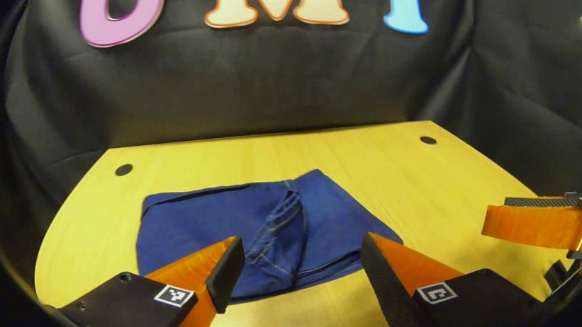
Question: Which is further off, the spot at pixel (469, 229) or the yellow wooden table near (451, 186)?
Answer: the yellow wooden table near (451, 186)

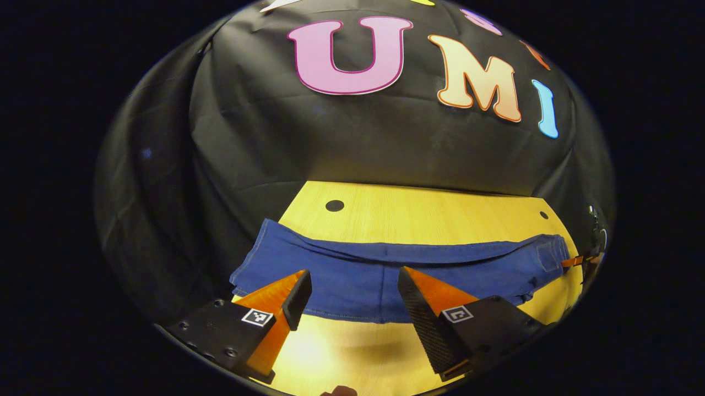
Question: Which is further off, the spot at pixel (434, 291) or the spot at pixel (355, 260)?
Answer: the spot at pixel (355, 260)

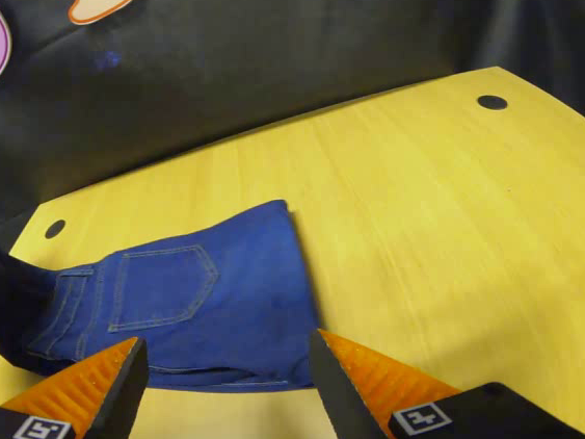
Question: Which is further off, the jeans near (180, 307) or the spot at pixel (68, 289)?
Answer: the spot at pixel (68, 289)

